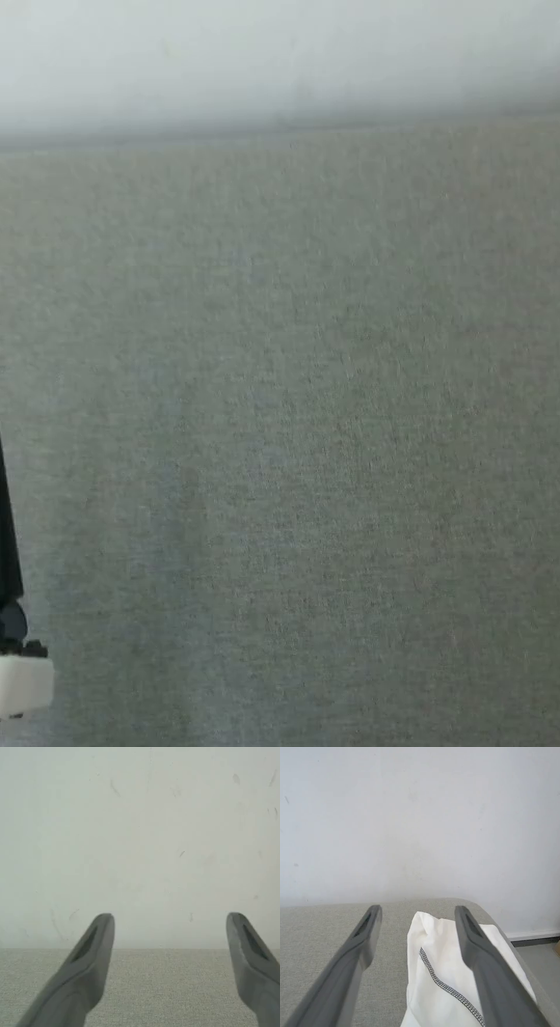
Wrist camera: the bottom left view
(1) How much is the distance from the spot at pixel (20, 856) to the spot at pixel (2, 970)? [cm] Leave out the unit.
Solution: 21.2
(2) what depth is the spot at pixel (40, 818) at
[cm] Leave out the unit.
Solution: 49.8
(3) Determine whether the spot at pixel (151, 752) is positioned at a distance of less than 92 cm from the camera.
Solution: yes
